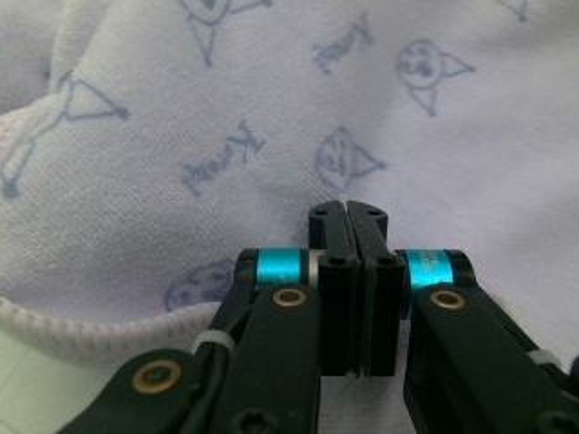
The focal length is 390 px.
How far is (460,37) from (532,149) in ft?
0.154

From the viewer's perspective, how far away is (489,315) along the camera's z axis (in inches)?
2.60

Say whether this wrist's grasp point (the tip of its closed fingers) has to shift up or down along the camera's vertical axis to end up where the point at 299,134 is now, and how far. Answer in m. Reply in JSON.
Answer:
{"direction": "up", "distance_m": 0.029}

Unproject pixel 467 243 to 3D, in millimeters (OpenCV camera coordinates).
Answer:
(50, 7, 108)

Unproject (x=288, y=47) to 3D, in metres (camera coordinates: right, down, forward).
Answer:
(0.000, -0.047, 0.108)

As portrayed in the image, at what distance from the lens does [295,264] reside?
0.084m

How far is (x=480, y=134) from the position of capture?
118 mm

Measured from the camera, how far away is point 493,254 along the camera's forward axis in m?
0.116

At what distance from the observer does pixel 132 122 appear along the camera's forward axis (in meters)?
0.091

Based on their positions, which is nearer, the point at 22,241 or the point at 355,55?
the point at 22,241

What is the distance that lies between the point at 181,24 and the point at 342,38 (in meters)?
0.047

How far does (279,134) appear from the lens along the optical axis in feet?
0.343

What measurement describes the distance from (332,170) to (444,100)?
4.6cm

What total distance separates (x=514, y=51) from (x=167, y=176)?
0.398 feet

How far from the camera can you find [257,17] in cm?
10.5

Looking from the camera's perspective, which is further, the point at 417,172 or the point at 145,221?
the point at 417,172

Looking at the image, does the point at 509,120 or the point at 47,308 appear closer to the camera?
the point at 47,308

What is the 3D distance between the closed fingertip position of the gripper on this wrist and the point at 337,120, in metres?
0.035

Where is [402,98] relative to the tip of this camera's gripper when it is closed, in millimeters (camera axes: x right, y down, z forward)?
(22, -45, 13)

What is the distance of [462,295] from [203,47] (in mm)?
82

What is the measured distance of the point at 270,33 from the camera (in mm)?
106

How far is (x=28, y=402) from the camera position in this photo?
0.337 feet

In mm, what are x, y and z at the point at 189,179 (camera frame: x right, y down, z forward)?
(-24, -9, 94)

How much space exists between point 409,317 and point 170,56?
0.082 metres

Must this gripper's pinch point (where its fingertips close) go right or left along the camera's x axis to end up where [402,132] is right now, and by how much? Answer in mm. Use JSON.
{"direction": "right", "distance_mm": 21}
